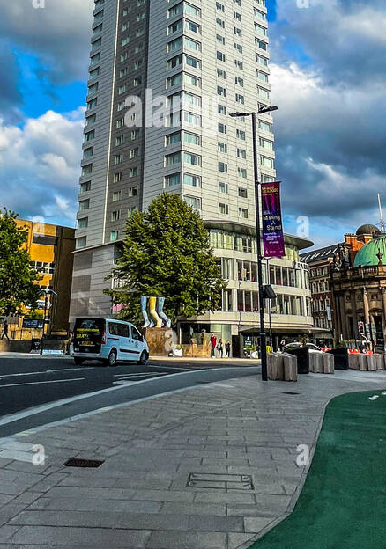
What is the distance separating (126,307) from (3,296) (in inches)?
400

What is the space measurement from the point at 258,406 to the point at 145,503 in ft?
26.0

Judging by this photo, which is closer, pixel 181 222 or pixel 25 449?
pixel 25 449

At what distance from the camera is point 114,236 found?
6580 cm

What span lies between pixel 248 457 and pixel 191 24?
64580 millimetres

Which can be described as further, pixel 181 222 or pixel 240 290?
pixel 240 290

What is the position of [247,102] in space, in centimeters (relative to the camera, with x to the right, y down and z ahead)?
(715, -2288, 6863)

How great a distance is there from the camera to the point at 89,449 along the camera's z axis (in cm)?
839

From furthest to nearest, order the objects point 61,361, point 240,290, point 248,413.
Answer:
1. point 240,290
2. point 61,361
3. point 248,413

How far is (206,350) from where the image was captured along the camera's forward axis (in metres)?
49.6

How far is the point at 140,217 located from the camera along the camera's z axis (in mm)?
46771

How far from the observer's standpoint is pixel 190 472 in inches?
287

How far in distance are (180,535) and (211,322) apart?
53305 millimetres

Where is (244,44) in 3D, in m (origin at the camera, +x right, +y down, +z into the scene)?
(7.02, -31.23, 68.74)

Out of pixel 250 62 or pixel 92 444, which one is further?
pixel 250 62

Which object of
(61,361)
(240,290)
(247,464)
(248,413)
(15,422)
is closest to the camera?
(247,464)

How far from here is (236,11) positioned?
225 feet

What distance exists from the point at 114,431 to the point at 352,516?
4.90 metres

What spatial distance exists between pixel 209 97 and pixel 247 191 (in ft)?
41.1

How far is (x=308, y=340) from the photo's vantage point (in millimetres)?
54472

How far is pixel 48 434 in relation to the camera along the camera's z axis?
9269 millimetres

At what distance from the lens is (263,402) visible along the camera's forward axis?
47.7 ft

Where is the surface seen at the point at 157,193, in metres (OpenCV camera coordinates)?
(-4.16, -9.63, 61.45)
